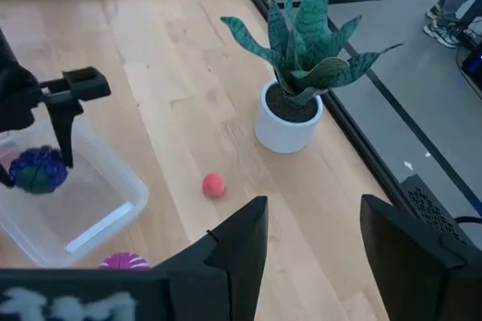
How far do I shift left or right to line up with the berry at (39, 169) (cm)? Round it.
Left 26 centimeters
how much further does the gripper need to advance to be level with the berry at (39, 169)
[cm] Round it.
18 centimeters
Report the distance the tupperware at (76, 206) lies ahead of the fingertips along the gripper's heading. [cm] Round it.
22 centimeters
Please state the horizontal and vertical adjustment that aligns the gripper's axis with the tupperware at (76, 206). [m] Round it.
Left 0.27 meters and down 0.13 meters
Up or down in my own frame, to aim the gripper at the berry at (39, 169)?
Down
